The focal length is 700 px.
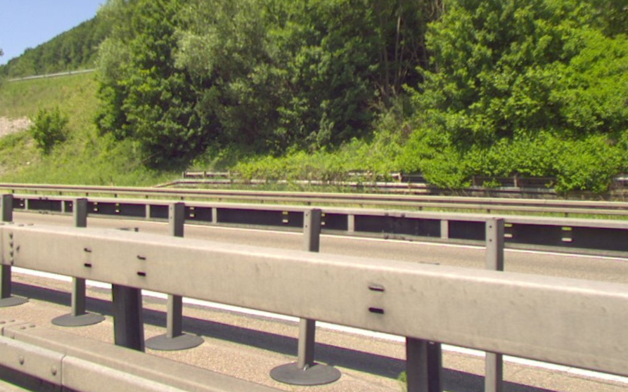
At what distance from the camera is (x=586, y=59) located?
22110 mm

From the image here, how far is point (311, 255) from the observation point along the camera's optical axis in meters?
12.1

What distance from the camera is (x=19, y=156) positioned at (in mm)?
45406

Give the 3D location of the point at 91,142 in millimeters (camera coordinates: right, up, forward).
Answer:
(-12514, 2924, 38287)

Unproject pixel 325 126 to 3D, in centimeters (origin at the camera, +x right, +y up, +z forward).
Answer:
(42, 270, 2779)

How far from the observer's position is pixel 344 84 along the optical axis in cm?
2885

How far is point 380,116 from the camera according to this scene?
29267 mm

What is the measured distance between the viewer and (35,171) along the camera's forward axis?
129 feet

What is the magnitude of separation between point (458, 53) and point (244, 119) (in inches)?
444

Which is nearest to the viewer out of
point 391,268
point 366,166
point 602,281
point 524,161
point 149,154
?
point 602,281

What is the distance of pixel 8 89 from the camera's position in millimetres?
64233

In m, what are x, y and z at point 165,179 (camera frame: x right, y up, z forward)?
(-6.89, 0.73, 31.92)

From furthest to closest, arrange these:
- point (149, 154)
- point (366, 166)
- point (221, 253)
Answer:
point (149, 154), point (366, 166), point (221, 253)

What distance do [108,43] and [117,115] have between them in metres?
4.19

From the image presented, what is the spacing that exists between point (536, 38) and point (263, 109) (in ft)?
35.6

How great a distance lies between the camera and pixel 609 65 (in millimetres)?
22209

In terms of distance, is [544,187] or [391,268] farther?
[544,187]

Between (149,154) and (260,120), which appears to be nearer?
(260,120)

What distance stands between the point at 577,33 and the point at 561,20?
0.81 metres

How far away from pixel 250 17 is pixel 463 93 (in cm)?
955

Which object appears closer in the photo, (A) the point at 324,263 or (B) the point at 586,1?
(A) the point at 324,263

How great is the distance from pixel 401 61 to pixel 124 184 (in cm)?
1444

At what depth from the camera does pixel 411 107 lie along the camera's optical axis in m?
29.3
